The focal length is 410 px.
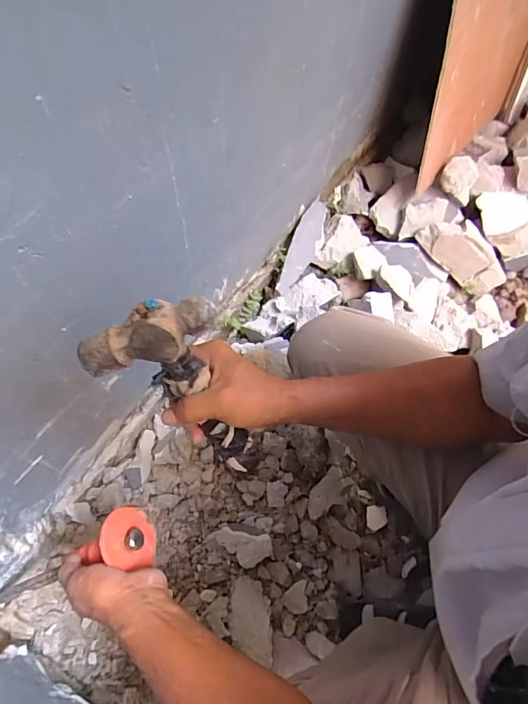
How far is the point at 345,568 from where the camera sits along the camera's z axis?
72.0 cm

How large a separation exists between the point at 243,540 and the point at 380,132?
1.048 meters

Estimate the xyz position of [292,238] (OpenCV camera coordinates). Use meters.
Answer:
(0.061, -0.245, 0.895)

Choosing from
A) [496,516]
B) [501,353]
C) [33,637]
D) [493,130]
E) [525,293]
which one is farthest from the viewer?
[493,130]

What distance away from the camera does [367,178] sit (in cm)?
109.0

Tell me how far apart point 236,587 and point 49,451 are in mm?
350

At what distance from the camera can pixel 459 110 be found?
0.907 meters

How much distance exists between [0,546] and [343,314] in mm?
548

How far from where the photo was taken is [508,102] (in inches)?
44.49

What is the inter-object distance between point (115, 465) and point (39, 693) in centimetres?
31.5

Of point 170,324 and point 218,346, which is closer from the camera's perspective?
point 170,324

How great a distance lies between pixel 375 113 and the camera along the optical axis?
100.9 cm

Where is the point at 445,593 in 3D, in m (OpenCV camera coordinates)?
(0.150, 0.200, 0.342)

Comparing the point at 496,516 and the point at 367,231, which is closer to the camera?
the point at 496,516

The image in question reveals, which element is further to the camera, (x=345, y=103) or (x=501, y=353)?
(x=345, y=103)

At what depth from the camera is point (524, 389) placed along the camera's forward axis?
32.8cm

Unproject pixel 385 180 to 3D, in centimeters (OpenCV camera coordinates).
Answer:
(32.9, -46.5, 111.9)

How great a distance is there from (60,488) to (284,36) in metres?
0.700

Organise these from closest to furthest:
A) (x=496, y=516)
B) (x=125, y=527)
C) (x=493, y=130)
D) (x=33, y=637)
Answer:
(x=496, y=516), (x=125, y=527), (x=33, y=637), (x=493, y=130)

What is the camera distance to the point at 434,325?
903 mm

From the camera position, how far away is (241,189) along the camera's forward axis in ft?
2.152

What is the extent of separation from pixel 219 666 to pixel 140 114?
0.490m

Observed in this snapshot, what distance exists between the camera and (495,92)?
3.492 ft
